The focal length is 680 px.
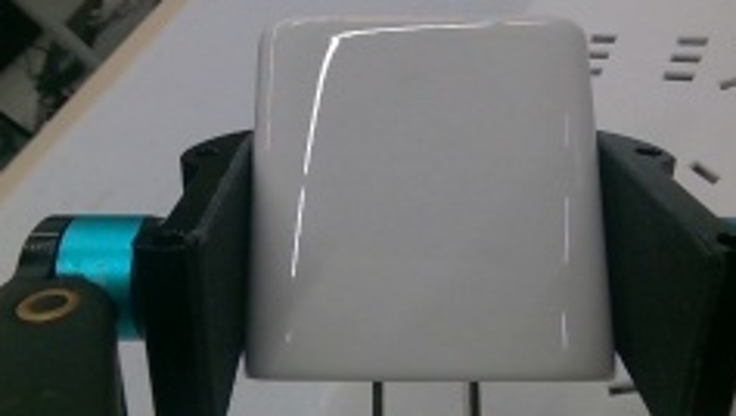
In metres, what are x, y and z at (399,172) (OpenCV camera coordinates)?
(0.004, -0.004, 0.079)

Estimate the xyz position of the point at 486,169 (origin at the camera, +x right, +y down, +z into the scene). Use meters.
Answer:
(0.014, -0.005, 0.079)

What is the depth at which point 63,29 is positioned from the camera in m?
1.653

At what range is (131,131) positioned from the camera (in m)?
0.371

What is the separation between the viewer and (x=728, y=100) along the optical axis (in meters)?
0.167

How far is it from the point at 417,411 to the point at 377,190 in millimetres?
99

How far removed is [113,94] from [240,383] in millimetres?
243

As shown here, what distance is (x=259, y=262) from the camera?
0.260ft

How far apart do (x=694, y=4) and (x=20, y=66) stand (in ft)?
8.603

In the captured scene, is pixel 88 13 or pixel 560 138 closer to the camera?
pixel 560 138

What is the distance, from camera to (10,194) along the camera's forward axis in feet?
1.319

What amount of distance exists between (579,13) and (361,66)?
0.149 metres

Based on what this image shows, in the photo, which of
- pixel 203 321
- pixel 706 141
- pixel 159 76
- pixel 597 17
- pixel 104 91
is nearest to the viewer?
pixel 203 321

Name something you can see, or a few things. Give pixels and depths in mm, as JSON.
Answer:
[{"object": "white plug adapter", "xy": [433, 215], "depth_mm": 78}]

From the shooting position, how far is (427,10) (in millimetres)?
299

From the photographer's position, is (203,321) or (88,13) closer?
(203,321)

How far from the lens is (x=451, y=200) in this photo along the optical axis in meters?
0.079

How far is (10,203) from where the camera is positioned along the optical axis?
395 mm
